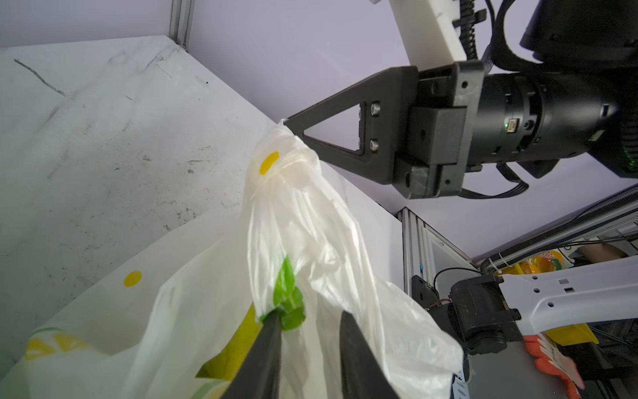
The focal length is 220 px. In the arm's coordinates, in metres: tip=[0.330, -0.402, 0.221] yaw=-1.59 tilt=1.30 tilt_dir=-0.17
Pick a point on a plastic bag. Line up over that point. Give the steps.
Plastic bag: at (289, 261)
Going straight down, the gripper lands at: (311, 326)
Offset right in the image: about -0.018 m
Offset up in the image: about 0.018 m
Image right, in the arm's axes = (cos(yaw), sin(yaw)) = (cos(-1.59), sin(-1.59)) = (-0.019, -1.000)
Image up, in the arm's axes = (-sin(yaw), cos(yaw)) = (1.000, -0.019)
Move = offset right * image right + offset up * image up = -0.018 * (-0.019, -1.000) + 0.018 * (1.000, -0.019) = (0.018, 0.018) m
Target = tip + move = (0.330, -0.402) + (0.018, 0.018) = (0.348, -0.384) m
Distance to move = sqrt(0.018^2 + 0.018^2) = 0.025 m
Lined up already (within 0.02 m)? 0.025 >= 0.02, so no
